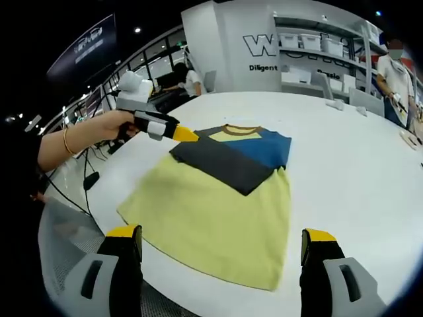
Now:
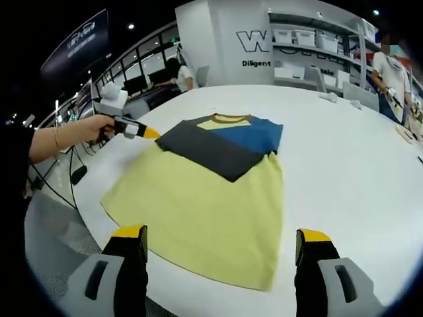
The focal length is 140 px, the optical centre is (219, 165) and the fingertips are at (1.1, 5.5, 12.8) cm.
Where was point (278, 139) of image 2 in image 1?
[287, 152]
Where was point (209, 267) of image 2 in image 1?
[221, 270]
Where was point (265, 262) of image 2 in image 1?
[272, 266]
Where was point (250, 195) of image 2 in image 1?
[261, 208]
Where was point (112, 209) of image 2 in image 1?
[129, 217]
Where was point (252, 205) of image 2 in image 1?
[263, 216]
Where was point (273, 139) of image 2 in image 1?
[283, 152]
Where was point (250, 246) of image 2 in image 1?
[259, 252]
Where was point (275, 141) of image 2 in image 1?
[284, 155]
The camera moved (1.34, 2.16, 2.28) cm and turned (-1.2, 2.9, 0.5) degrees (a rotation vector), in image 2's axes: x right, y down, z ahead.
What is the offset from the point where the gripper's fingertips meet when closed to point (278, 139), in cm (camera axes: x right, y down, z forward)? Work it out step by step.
Same point in image 1: (287, 152)
Lens distortion: too large to triangulate
Estimated depth: about 29.8 cm
Right of the camera: about 13.7 cm
Down from the camera: about -6.1 cm
Offset = (right, down, depth) - fingertips = (13.7, -6.1, 29.8) - (1.1, 5.5, 12.8) = (12.6, -11.6, 17.0) cm
Is that point where the fingertips would close? no
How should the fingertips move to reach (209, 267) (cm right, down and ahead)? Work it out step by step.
Same point in image 1: (221, 270)
Lens distortion: too large to triangulate
Estimated depth: about 13.5 cm
Right of the camera: about -1.2 cm
Down from the camera: about 12.4 cm
Offset = (right, down, depth) - fingertips = (-1.2, 12.4, 13.5) - (1.1, 5.5, 12.8) = (-2.3, 6.9, 0.7) cm
Is that point where the fingertips would close? no
